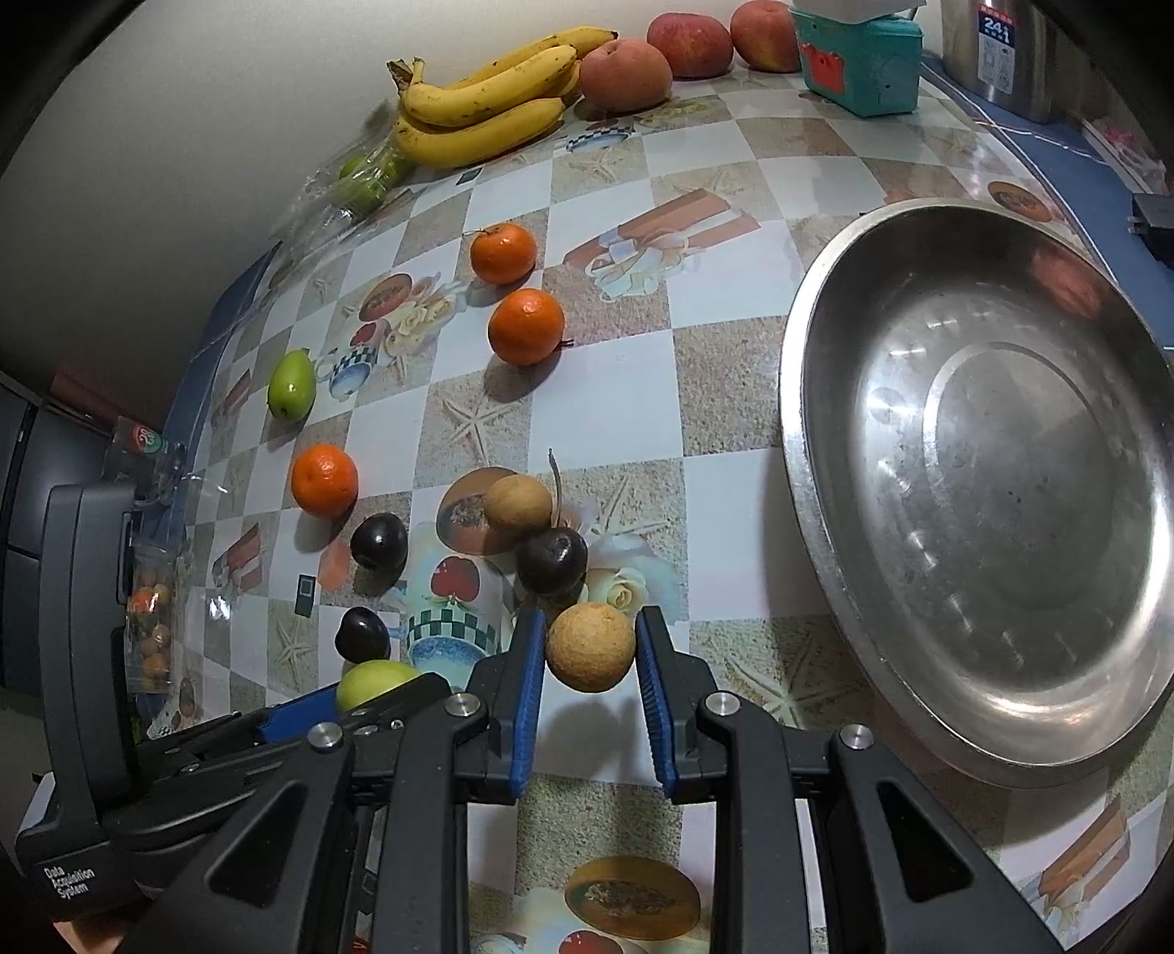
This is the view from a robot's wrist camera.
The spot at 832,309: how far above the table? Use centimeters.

2.5 cm.

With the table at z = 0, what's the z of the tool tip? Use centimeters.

3.5 cm.

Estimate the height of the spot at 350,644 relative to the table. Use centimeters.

2.1 cm.

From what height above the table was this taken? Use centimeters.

16.0 cm.

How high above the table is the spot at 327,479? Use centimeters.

2.5 cm.

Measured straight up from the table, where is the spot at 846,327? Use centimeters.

1.6 cm.

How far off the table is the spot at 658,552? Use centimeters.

0.0 cm.

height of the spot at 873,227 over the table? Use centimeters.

3.2 cm.

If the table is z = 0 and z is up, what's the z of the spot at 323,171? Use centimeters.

4.5 cm.

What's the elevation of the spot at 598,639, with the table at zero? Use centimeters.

5.0 cm.

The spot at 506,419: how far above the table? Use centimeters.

0.0 cm.

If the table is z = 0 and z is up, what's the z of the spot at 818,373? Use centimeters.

2.4 cm.

